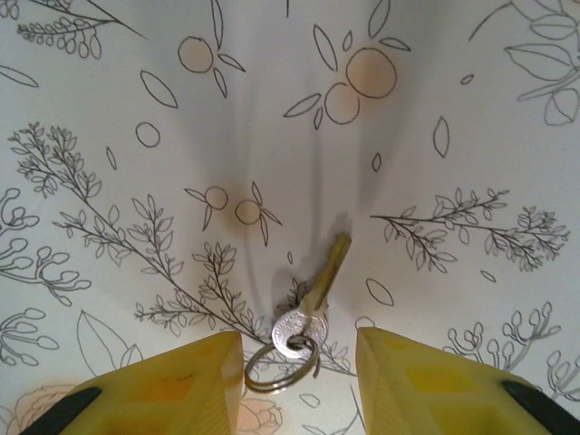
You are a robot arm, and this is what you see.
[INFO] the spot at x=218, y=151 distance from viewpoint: 9.0 centimetres
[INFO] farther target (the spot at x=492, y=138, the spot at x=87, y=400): the spot at x=492, y=138
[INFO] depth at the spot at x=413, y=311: 10.3 centimetres
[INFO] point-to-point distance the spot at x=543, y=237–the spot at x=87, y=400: 11.6 centimetres
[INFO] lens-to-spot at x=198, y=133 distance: 8.9 centimetres
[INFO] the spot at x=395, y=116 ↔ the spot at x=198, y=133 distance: 5.0 centimetres
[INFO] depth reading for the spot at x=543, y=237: 9.8 centimetres
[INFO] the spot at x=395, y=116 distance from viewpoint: 8.9 centimetres
